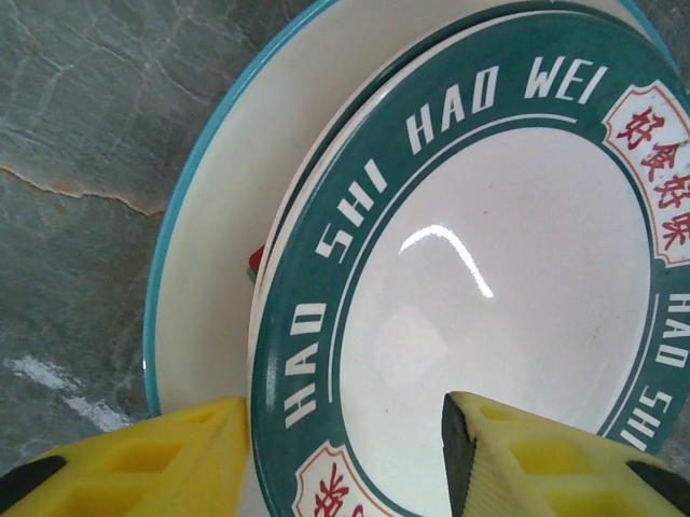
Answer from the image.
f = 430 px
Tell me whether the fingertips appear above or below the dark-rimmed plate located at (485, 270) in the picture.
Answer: Below.
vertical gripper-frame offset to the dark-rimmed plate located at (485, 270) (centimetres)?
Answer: up by 1.0
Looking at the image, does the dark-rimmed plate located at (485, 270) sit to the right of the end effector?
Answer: Yep.
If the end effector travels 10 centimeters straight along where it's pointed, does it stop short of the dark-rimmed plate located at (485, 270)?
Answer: Nope.
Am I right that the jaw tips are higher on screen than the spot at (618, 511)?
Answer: Yep.
